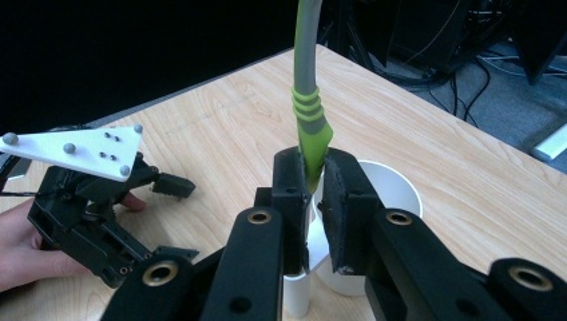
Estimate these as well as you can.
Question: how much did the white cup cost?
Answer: can't tell from the photo

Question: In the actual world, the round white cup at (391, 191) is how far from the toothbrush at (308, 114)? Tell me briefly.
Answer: I get 16 cm.

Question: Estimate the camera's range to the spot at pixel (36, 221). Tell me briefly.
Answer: 22 cm from the camera.

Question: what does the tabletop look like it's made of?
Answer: light wood or wood laminate

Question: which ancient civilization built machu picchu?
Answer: the inca

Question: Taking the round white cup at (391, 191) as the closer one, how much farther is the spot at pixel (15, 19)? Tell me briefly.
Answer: Around 41 cm deeper.

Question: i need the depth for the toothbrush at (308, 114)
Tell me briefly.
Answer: That's 9 cm.

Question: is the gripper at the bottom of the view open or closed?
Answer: it's mostly closed, pinching a green and grey object.

